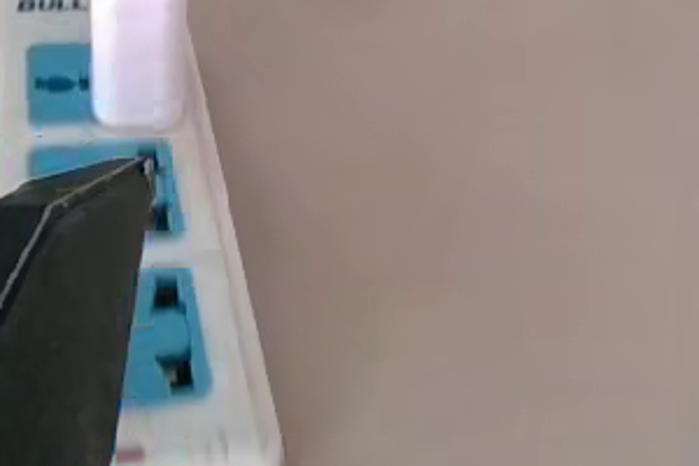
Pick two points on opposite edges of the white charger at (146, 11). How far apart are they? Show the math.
Physical size ≈ 2.2 cm
Opposite edges: (92, 11), (185, 11)
Size in the image = 185 - 92 = 93 px
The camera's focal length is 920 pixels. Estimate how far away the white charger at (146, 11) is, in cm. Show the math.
Depth = focal length · physical size / size in the image = 920 · 2.2 / 93 = 21.8 cm
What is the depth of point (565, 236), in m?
0.283
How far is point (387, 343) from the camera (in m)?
0.242
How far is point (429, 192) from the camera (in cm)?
28.8
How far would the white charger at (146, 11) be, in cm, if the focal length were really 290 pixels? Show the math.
Depth = focal length · physical size / size in the image = 290 · 2.2 / 93 = 6.9 cm
